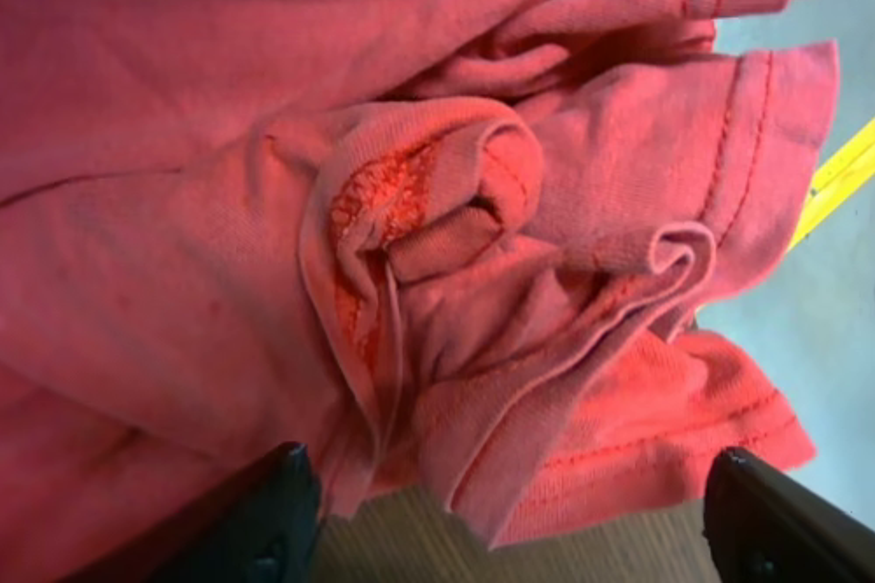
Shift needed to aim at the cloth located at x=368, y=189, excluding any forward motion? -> left: 2 cm, up: 4 cm
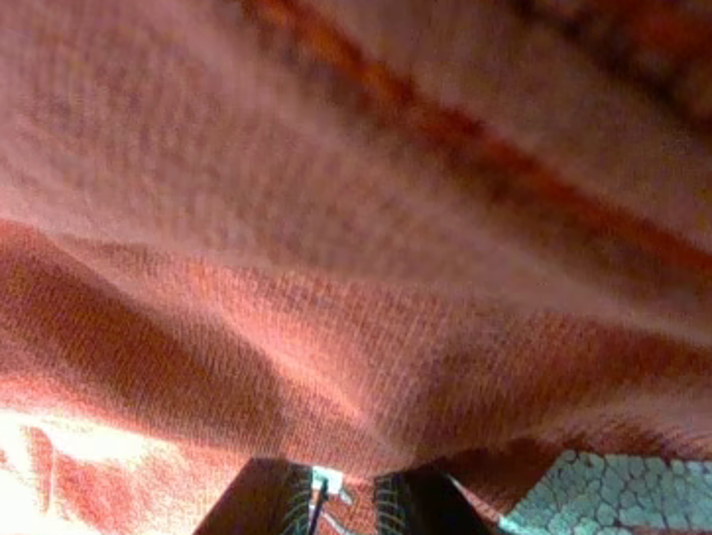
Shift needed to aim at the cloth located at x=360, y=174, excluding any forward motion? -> right: 0 cm, up: 5 cm
